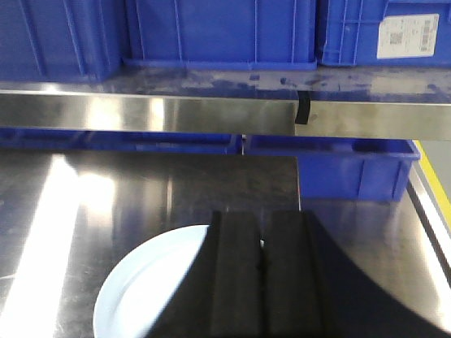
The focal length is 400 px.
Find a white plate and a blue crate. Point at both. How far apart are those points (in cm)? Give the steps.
White plate: pixel (136, 291), depth ≈ 39.6 cm
Blue crate: pixel (236, 19), depth ≈ 68.8 cm
Gap across the image ≈ 35.7 cm
Depth gap = 68.8 - 39.6 = 29.2 cm
Distance = √(gap across the image² + depth gap²) = √(35.7² + 29.2²) = 46.1 cm
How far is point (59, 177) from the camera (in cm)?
57.5
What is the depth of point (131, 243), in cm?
46.7
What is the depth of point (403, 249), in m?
1.046
